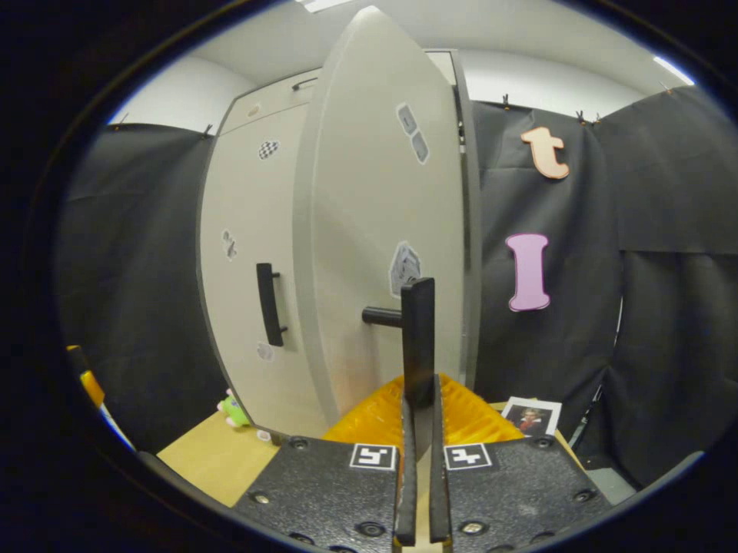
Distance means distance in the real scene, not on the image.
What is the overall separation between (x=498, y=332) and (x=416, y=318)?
0.822m

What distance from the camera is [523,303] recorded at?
0.731 meters

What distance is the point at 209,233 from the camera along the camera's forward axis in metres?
0.419

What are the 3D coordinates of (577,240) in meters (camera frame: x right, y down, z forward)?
(0.751, -0.160, 0.655)

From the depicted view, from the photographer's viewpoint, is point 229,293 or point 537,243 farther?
point 537,243

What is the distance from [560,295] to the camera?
694mm

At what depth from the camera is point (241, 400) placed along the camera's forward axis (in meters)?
0.487

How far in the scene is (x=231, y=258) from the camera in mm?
409

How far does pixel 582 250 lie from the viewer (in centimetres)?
65.2

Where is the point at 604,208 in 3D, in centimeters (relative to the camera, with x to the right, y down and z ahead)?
(89.3, -32.4, 59.5)

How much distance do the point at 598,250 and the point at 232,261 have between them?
3.719 ft

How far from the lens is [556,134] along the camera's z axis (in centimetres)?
62.2

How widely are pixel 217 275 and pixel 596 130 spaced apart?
1463 mm

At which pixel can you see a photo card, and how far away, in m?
(531, 418), 0.463 m

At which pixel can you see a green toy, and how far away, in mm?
(234, 410), 636 mm

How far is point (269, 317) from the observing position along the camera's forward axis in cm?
36.3

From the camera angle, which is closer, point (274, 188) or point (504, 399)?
point (274, 188)

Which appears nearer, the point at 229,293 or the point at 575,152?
the point at 229,293

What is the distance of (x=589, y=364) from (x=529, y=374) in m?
0.308
